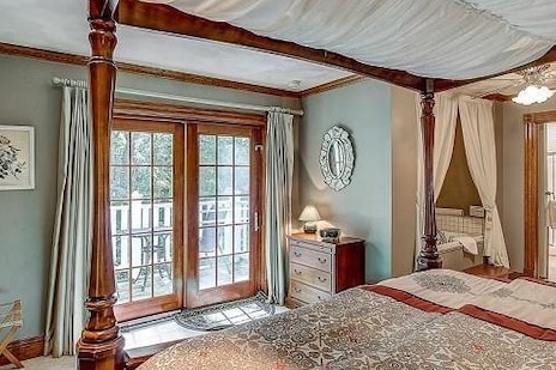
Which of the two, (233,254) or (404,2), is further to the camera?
(233,254)

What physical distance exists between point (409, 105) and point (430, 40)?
1881mm

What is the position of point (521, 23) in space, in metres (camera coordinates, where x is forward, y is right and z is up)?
(1.67, 1.04, 0.69)

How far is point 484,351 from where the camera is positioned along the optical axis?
130cm

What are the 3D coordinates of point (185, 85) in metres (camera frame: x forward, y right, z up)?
(3.77, -0.91, 0.98)

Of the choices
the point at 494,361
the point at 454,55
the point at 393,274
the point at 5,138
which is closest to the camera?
the point at 494,361

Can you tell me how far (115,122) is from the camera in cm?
347

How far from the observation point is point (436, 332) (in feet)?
4.70

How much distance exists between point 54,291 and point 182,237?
121 centimetres

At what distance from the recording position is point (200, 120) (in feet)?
12.8

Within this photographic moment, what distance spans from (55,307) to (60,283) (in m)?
0.21

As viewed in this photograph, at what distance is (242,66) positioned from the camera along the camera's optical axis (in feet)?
11.3

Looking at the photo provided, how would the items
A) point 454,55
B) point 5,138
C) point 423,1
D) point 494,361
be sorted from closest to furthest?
point 494,361
point 423,1
point 454,55
point 5,138

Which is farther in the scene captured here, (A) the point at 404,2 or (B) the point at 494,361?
(A) the point at 404,2

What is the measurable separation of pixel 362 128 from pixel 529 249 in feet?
8.65

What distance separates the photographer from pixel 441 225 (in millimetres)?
4619

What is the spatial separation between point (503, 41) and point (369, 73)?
0.70 meters

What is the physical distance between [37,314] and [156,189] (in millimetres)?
1398

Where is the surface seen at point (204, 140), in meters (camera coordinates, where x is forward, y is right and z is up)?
(3.98, -0.76, 0.46)

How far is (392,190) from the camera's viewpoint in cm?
351

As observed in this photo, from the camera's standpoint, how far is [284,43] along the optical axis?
1857 mm

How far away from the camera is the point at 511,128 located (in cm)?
475
